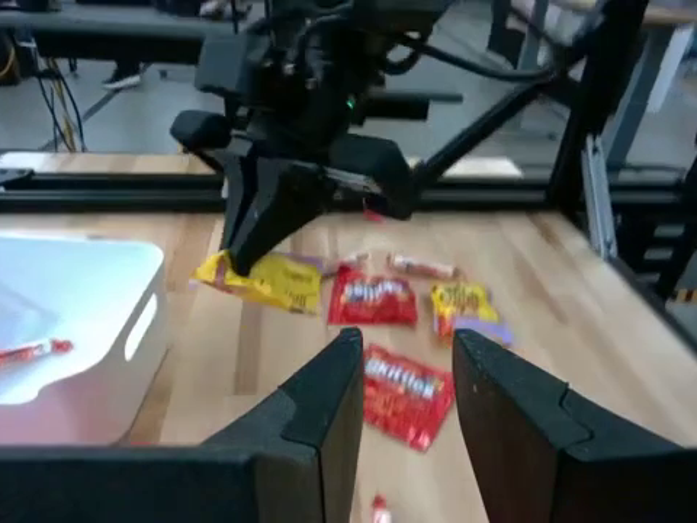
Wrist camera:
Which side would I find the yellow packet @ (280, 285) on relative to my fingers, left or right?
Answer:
left
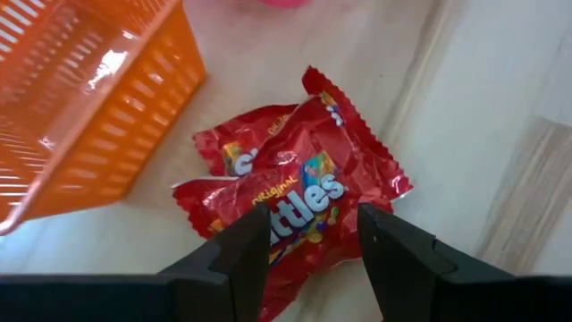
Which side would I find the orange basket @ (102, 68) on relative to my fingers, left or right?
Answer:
left
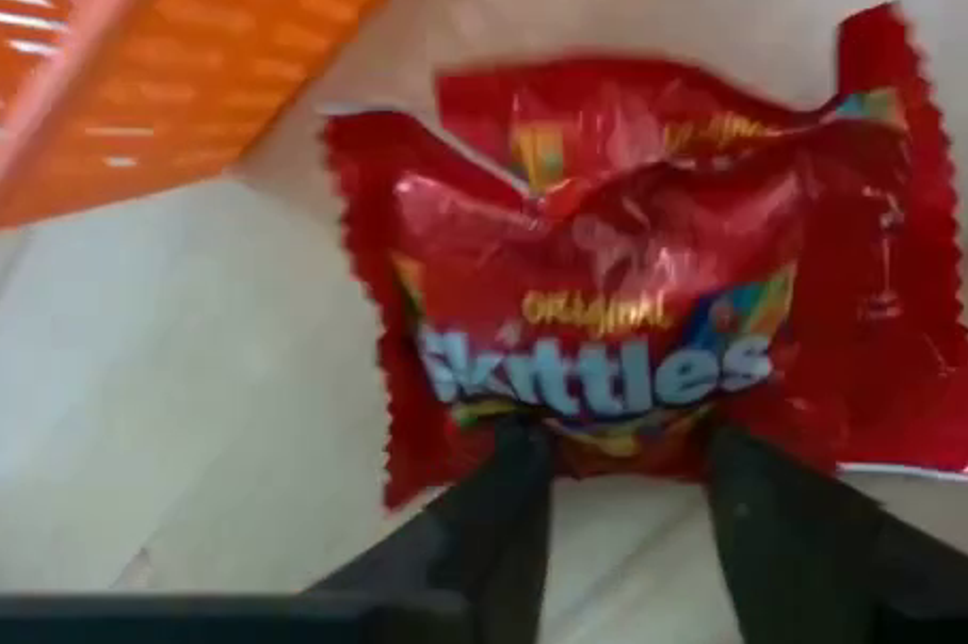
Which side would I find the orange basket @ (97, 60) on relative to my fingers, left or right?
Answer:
left
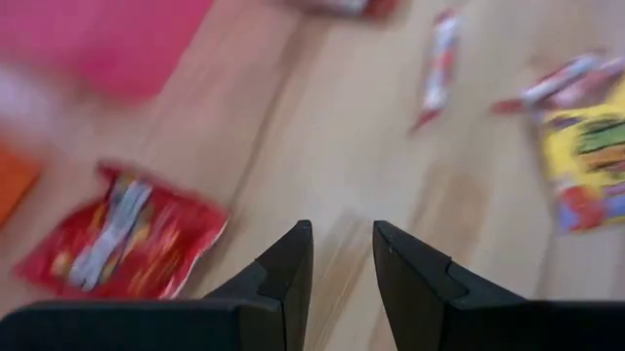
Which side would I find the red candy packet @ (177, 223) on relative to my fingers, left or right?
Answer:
left
